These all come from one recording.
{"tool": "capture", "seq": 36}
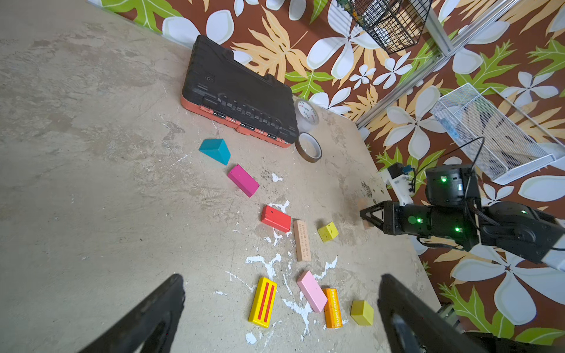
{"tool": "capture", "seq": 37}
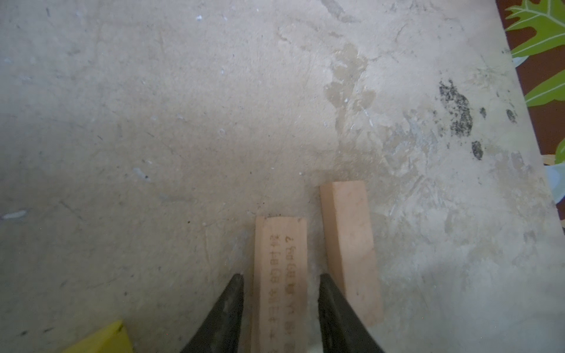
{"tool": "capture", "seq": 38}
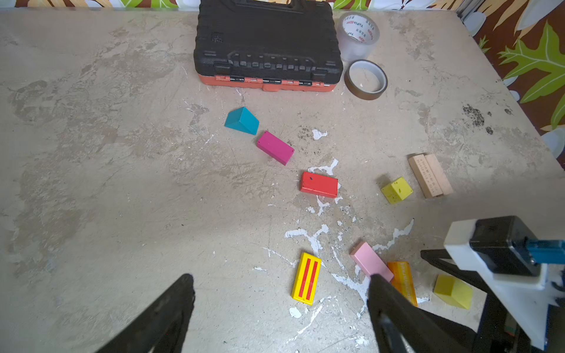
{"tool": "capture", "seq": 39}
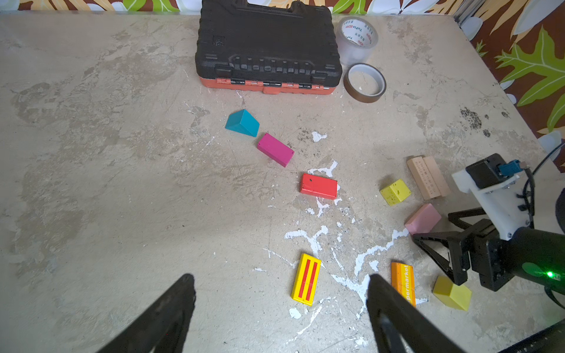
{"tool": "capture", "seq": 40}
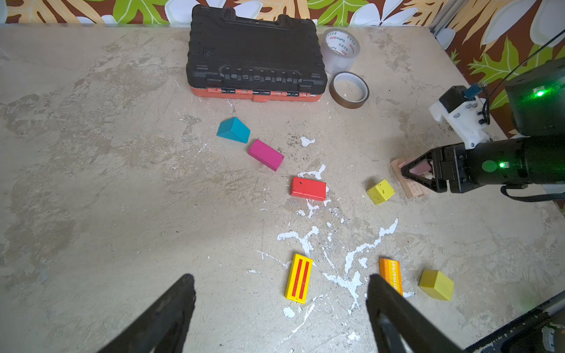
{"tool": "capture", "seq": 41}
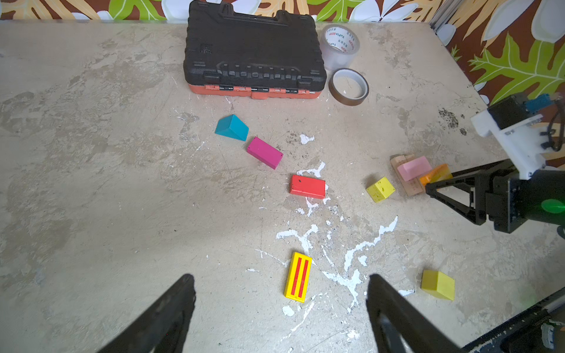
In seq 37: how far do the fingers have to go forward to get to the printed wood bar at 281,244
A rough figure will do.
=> Approximately 0.01 meters
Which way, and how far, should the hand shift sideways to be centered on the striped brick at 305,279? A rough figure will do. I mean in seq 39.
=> Right by 0.04 meters
